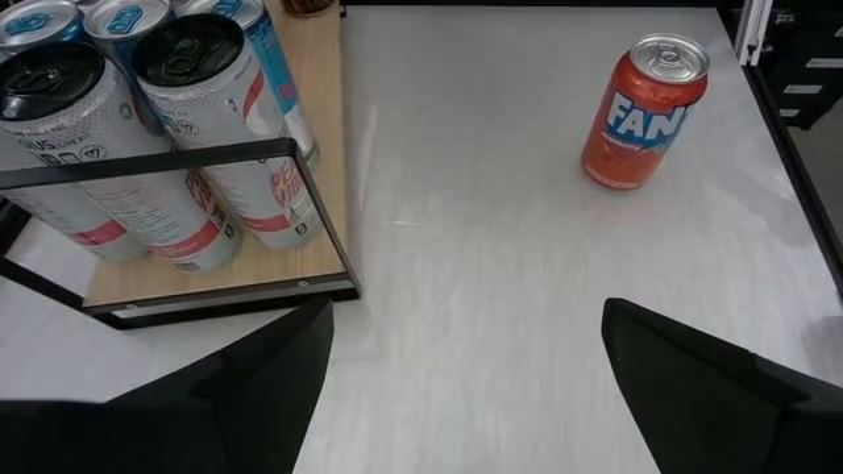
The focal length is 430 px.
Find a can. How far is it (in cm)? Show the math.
Location: (660, 77)
Edge pixels: (608, 88), (678, 132)
Size in the image = sqrt((678 - 608)**2 + (132 - 88)**2) = 83 px
True size ~ 6.2 cm
Depth = focal length * true size / size in the image = 430 * 6.2 / 83 = 32.1 cm
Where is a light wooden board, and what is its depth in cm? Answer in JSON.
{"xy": [124, 283], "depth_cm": 31.3}
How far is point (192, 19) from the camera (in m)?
0.214
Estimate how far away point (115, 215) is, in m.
0.246
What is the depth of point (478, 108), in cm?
45.0
